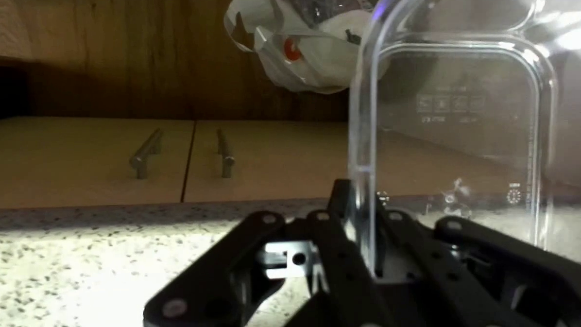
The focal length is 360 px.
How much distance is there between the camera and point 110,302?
0.200 meters

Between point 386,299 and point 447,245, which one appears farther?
point 447,245

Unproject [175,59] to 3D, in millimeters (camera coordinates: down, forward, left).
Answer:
(-278, 953, 307)

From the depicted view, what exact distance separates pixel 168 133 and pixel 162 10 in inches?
17.31

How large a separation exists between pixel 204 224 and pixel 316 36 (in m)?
0.527

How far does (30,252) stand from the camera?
18.4 centimetres

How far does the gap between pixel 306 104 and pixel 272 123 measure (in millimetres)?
191

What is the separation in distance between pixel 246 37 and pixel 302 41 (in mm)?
119

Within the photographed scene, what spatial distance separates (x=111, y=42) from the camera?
2.991 feet

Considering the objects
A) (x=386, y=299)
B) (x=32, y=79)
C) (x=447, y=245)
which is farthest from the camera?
(x=32, y=79)

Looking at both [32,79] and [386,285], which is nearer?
[386,285]

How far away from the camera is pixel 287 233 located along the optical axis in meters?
0.115

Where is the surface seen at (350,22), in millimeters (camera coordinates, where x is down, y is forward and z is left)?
(-249, 635, -107)

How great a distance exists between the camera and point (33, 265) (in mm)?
186

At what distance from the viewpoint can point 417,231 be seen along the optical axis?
4.68 inches

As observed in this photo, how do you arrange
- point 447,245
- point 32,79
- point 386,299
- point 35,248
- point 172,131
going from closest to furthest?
point 386,299 → point 447,245 → point 35,248 → point 172,131 → point 32,79

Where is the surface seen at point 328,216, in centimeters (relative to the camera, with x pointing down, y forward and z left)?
(1.9, 13.0, -1.4)

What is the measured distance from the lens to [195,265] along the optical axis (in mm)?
99

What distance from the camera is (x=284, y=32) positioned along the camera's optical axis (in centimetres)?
68.4

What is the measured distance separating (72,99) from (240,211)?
2.963 ft

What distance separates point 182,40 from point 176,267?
866 millimetres

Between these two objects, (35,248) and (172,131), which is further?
(172,131)

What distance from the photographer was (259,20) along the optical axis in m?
0.678
